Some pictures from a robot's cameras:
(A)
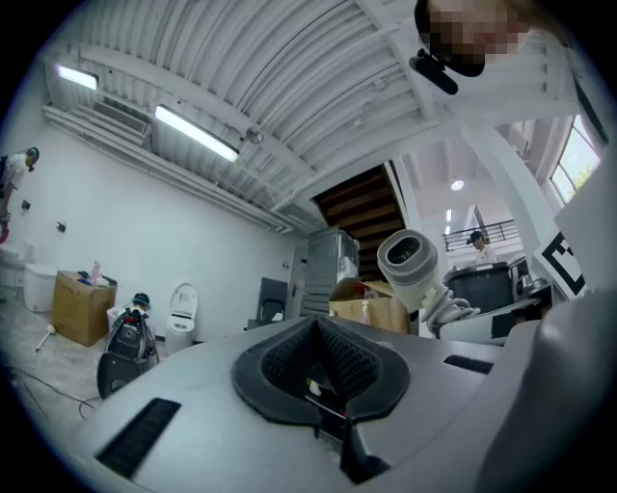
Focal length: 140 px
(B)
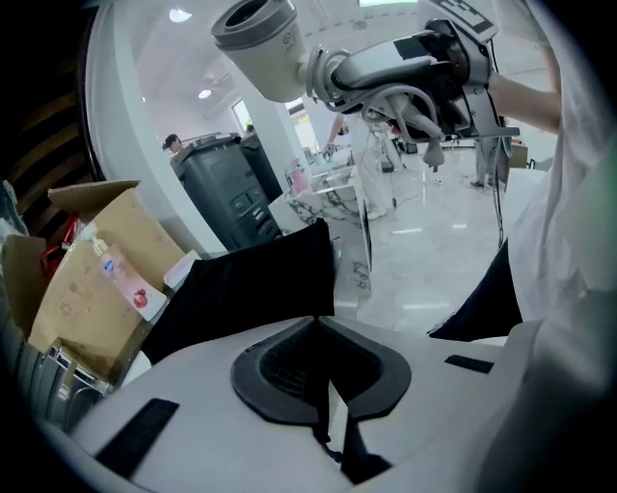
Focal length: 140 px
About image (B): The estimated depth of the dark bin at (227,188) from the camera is 83.1 cm.
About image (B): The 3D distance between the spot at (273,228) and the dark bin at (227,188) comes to 49.2 cm.
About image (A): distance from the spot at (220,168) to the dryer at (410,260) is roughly 287.1 cm
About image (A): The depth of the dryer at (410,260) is 13.9 cm.
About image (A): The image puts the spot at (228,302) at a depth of 224.8 cm.
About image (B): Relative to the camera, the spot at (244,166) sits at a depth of 95.7 cm.
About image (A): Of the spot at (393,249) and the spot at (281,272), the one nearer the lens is the spot at (393,249).
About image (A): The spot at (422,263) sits 13.0 cm from the camera.
